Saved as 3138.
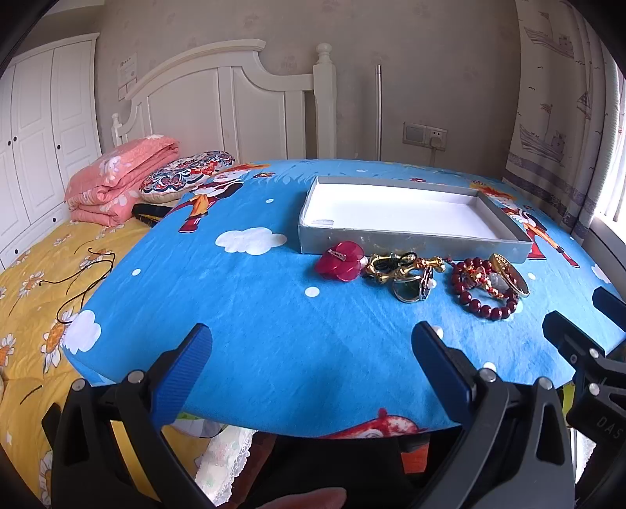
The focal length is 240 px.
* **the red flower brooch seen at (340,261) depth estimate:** 21.2 cm
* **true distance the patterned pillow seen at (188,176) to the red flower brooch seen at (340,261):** 66.2 cm
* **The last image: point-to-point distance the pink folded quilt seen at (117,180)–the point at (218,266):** 91.0 cm
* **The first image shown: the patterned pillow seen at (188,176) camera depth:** 65.9 cm
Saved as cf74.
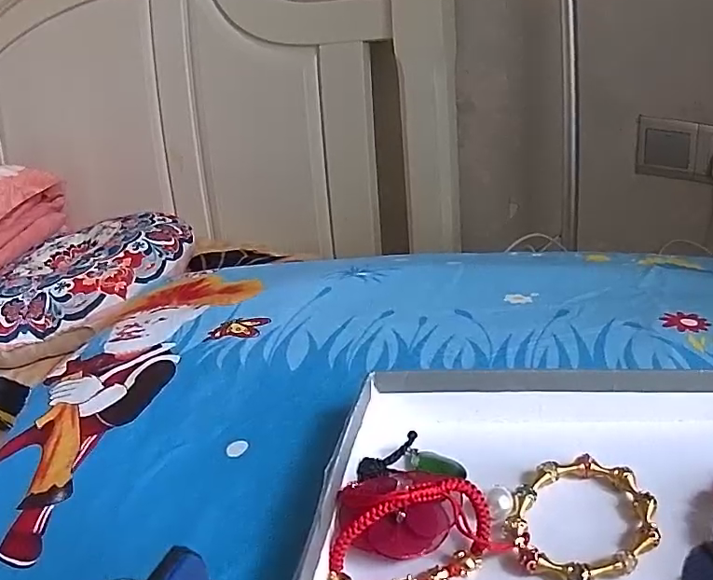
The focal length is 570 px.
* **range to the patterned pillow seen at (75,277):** 67.4 cm
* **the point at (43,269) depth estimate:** 75.5 cm
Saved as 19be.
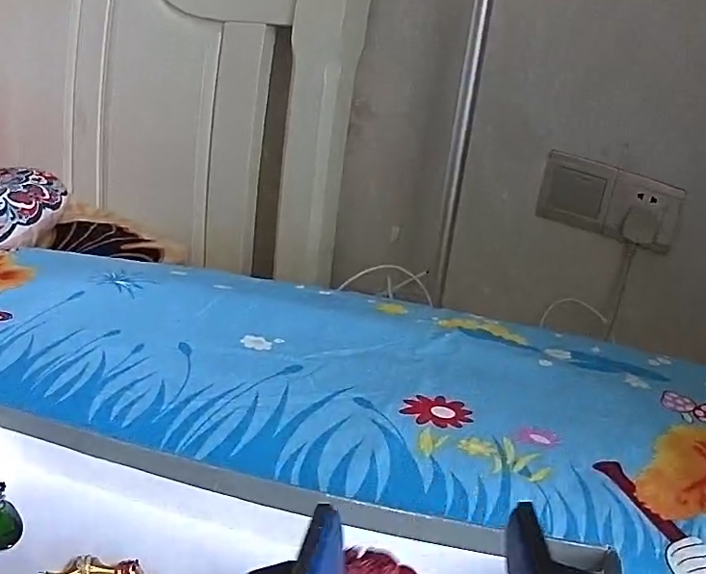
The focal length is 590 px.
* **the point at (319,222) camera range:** 80.7 cm
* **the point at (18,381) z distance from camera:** 32.5 cm
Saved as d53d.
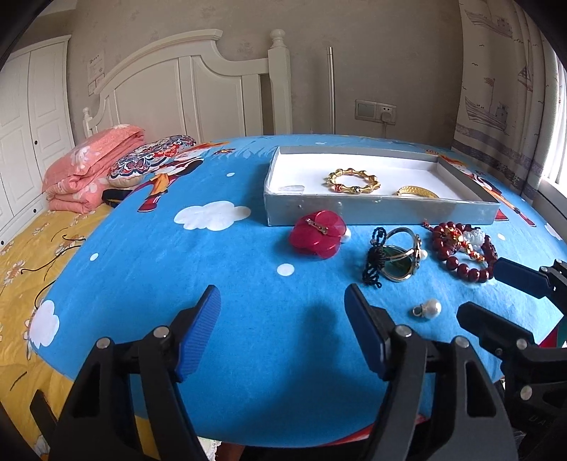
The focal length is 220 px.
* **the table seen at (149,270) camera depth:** 16.5 cm
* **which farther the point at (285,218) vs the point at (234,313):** The point at (285,218)
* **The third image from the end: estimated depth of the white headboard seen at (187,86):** 94.3 cm
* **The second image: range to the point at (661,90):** 71.0 cm
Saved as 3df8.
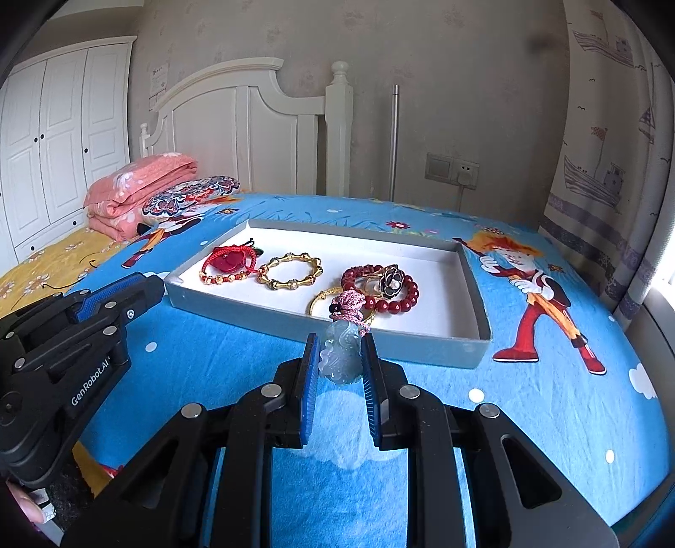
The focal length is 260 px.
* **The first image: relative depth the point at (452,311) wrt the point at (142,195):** -47.6 cm
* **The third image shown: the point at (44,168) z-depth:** 102.0 cm
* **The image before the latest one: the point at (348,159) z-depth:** 32.4 cm
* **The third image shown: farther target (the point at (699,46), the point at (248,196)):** The point at (248,196)
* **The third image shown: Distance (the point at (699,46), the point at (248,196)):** 63.8 cm
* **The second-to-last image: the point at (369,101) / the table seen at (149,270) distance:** 93.2 cm
